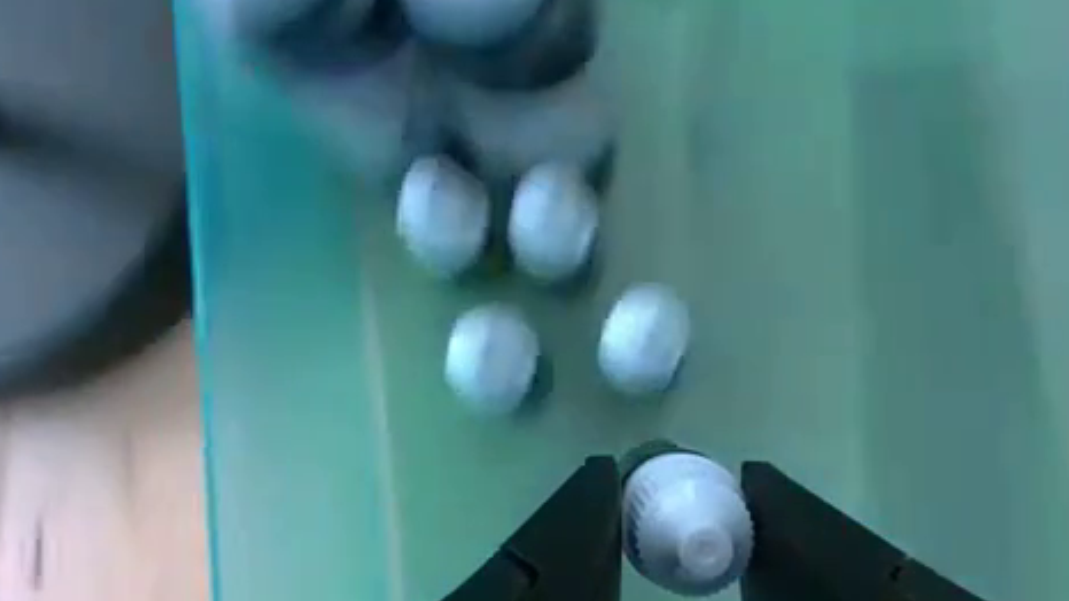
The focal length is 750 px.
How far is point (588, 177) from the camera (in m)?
0.18
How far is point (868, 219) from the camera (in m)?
0.19
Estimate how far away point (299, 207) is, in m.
0.20
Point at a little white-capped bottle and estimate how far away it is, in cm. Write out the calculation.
Pixel: (687, 521)
Edges: (688, 453), (688, 595)
Size in the image = 595 - 453 = 142 px
Actual size ≈ 1.8 cm
Distance = focal length · actual size / size in the image = 750 · 1.8 / 142 = 9.5 cm
